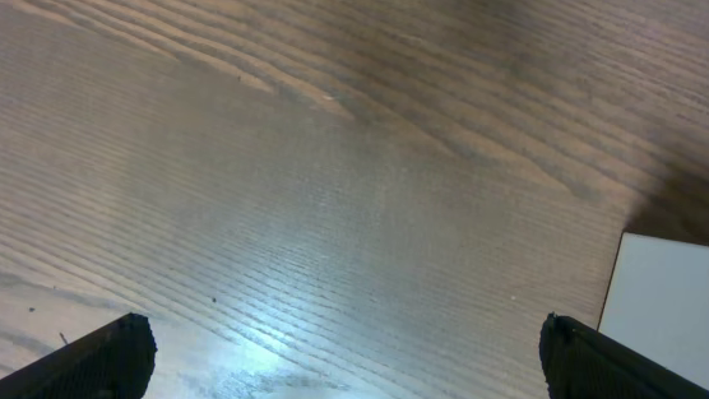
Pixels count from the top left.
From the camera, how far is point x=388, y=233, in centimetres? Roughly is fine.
That's 30cm.
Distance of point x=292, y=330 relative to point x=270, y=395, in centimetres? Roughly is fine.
Just about 5cm.
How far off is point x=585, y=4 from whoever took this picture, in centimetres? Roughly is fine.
Close to 29cm.
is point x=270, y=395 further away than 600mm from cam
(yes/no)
no
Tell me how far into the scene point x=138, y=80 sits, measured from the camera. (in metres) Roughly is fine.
About 0.29m from the camera.
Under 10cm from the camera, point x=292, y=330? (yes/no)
no
